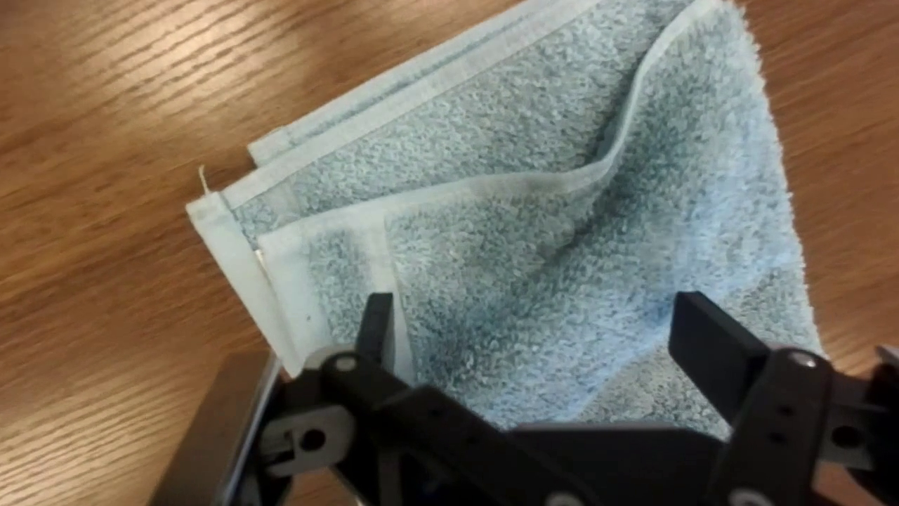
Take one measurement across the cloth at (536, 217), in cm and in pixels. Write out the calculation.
Physical size ≈ 22.1 cm
Edge pixels: (190, 217), (791, 217)
Size in pixels = 791 − 190 = 601 px
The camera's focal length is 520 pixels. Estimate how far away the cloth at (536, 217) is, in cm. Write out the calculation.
Depth = focal length × physical size / size in pixels = 520 × 22.1 / 601 = 19.1 cm
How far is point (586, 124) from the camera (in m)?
0.185
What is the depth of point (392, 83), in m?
0.180
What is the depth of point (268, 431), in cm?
9.9
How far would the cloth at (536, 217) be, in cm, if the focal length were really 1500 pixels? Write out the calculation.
Depth = focal length × physical size / size in pixels = 1500 × 22.1 / 601 = 55.2 cm
